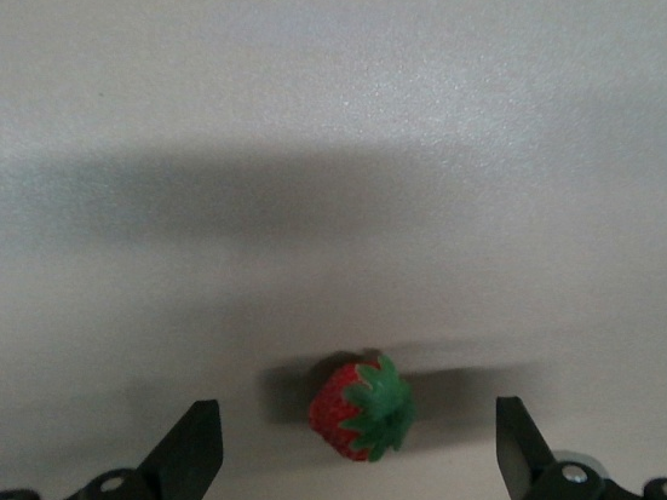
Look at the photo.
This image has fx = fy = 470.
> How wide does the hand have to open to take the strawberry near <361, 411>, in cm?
About 3.0 centimeters across.
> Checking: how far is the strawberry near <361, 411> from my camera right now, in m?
The depth is 0.140 meters.
